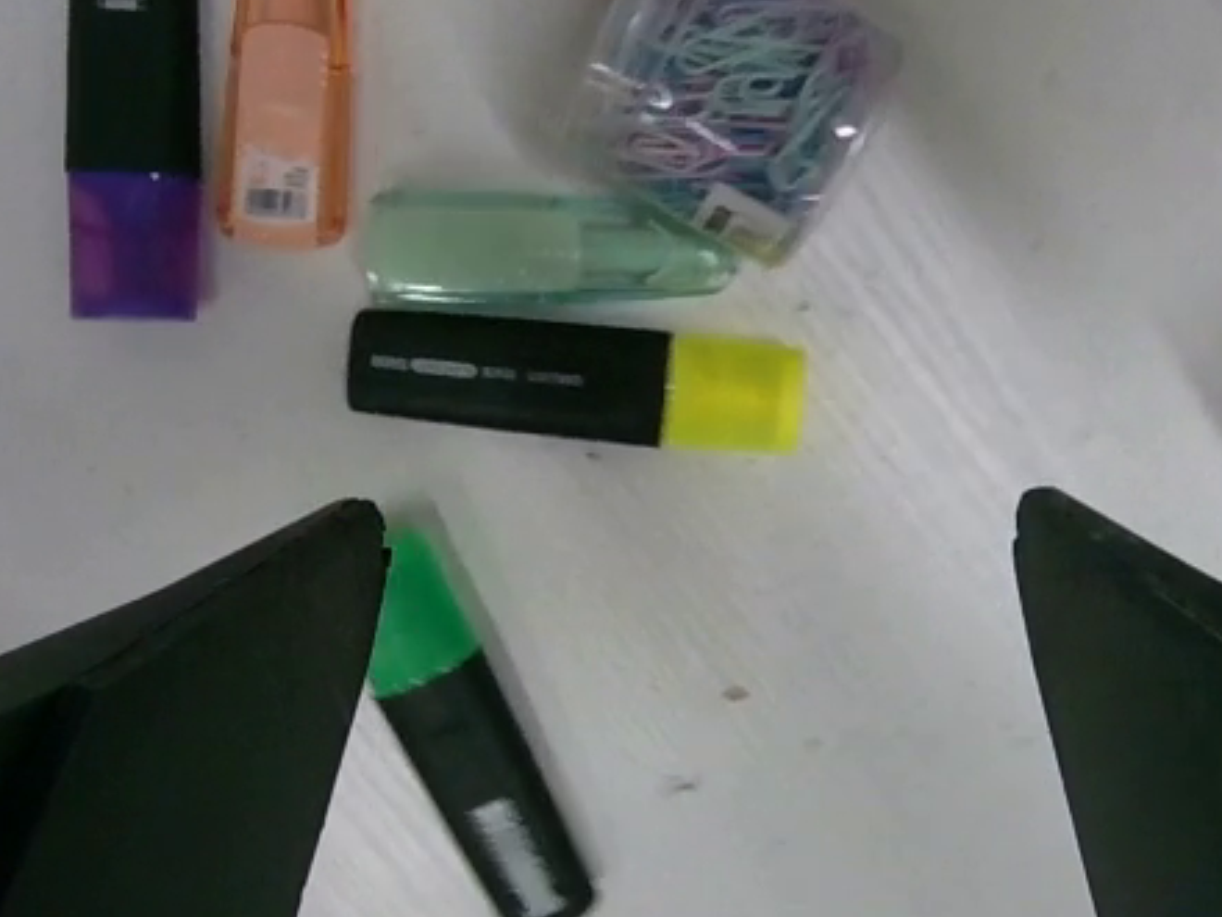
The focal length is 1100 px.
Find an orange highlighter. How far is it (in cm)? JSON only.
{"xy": [290, 90], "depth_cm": 23.8}
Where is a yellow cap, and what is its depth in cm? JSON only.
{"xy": [734, 387], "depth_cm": 25.3}
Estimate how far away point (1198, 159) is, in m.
0.278
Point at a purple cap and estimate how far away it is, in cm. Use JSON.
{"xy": [134, 220], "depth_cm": 23.5}
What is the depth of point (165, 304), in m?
0.238
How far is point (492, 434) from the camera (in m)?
0.262
